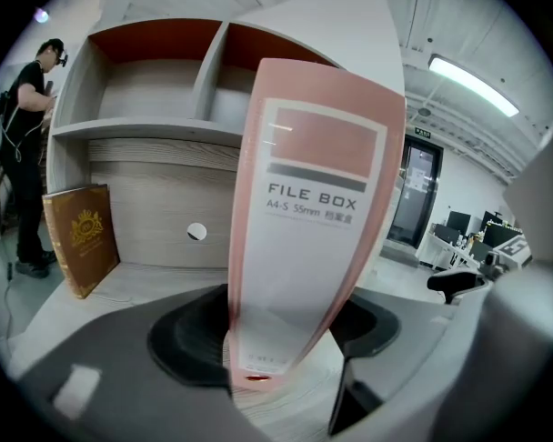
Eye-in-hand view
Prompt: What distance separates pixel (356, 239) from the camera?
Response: 47 mm

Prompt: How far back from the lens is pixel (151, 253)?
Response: 288 mm

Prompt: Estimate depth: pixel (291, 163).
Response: 44 mm

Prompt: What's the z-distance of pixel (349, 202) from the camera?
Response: 44 mm

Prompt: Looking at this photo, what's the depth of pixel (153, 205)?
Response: 260 mm

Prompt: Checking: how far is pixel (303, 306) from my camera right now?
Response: 58 mm

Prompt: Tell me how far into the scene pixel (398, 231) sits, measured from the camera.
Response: 2558 mm

